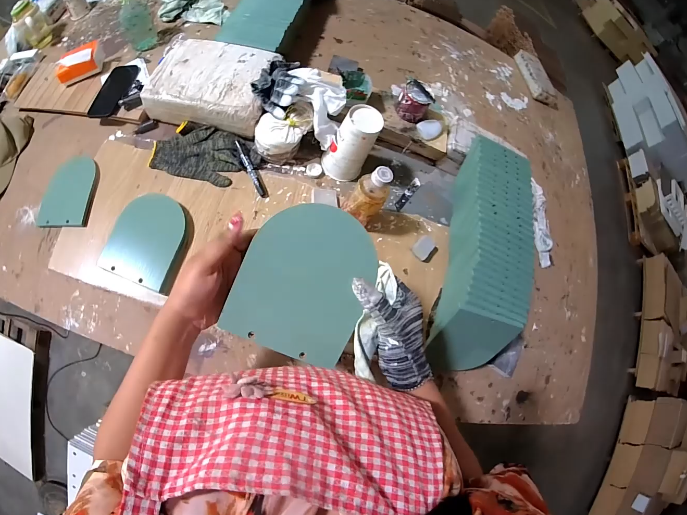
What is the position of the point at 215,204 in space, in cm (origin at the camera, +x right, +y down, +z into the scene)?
(-24.1, -10.5, 57.2)

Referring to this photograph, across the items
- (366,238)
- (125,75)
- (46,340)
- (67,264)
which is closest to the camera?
(366,238)

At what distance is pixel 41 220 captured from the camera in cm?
45.7

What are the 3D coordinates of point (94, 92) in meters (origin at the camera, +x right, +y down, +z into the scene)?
(-0.586, -0.429, 0.527)

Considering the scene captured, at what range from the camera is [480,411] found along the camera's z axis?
61.1 centimetres

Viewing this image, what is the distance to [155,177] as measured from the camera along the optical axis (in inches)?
21.90

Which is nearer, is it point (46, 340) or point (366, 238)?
point (366, 238)

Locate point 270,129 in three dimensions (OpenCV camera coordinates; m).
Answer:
(-0.131, -0.242, 0.555)

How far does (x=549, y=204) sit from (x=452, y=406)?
2.168 feet

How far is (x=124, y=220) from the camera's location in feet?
1.64

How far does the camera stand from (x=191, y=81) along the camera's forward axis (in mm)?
523

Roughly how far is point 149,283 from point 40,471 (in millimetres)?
1757

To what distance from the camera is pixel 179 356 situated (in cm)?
30.7

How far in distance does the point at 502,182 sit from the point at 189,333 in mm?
610

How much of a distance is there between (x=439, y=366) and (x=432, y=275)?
18.7 centimetres

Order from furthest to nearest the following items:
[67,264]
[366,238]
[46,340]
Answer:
[46,340], [67,264], [366,238]

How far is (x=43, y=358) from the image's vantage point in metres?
1.01

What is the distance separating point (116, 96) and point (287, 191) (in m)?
0.48

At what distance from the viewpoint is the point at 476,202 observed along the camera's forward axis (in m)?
0.56

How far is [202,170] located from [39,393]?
1.57m

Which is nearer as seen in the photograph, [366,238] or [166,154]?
[366,238]

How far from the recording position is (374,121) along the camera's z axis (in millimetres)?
511
